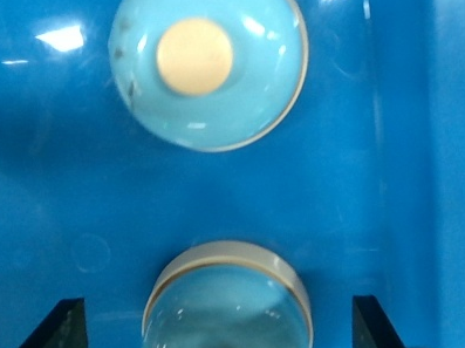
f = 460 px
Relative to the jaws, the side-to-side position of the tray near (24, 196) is 7.6 cm left.
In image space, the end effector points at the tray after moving up.
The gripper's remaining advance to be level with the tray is 1.5 cm.
